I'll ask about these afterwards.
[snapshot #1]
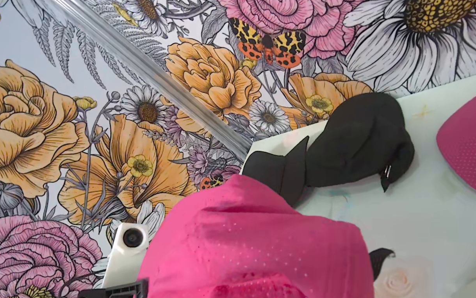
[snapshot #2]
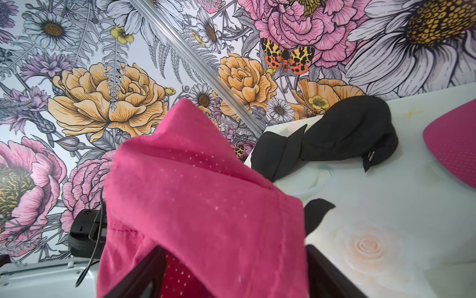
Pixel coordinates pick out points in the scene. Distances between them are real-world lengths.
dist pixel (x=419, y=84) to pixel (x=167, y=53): 74.6 centimeters.
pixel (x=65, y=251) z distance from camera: 53.7 centimeters.
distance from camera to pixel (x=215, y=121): 73.8 centimeters.
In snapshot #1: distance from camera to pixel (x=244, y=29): 53.5 centimeters.
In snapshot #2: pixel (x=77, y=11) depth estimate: 53.2 centimeters.
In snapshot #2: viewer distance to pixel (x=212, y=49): 60.3 centimeters.
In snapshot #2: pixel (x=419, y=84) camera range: 33.9 centimeters.
